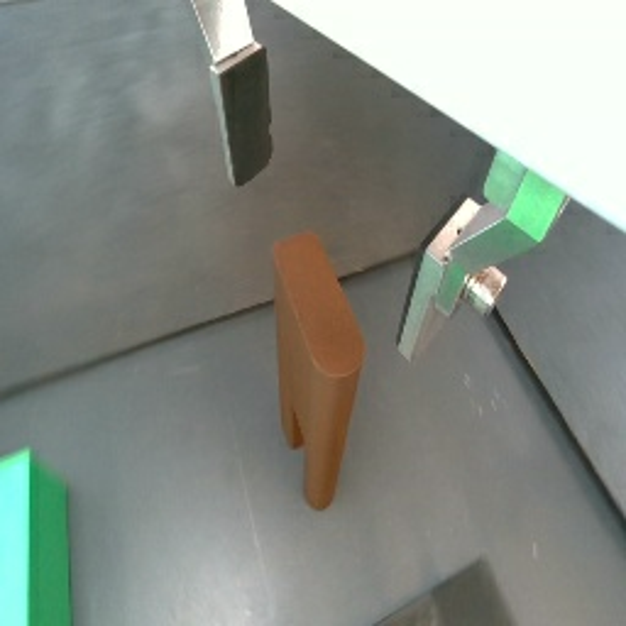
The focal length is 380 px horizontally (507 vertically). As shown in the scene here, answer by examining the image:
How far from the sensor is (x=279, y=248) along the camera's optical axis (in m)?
0.18

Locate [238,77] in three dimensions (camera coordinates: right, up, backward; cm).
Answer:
(-2.5, 6.5, -13.9)

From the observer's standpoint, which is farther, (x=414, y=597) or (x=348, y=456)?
(x=348, y=456)

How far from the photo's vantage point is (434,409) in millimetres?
313

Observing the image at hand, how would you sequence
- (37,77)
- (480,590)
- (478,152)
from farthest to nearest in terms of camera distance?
(478,152) > (37,77) > (480,590)

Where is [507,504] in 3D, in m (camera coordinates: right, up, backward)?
(0.149, -0.107, -0.280)

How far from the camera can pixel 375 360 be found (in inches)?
13.10

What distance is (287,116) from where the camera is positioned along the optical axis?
328 millimetres

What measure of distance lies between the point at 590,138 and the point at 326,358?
0.359ft

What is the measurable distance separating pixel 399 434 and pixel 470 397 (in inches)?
2.69

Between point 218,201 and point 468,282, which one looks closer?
point 468,282

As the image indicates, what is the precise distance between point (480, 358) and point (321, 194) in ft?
0.59

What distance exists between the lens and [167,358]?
12.95 inches

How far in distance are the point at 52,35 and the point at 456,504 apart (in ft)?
1.29

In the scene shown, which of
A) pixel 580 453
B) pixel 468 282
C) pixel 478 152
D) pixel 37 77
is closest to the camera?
pixel 468 282

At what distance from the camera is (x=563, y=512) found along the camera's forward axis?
27.8 cm

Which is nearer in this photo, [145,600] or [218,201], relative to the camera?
[145,600]

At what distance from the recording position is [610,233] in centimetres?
30.2

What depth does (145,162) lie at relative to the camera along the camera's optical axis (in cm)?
30.4

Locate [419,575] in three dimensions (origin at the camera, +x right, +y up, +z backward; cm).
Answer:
(7.7, -13.4, -25.8)

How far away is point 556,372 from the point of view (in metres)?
0.31

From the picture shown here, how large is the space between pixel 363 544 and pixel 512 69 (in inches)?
9.96
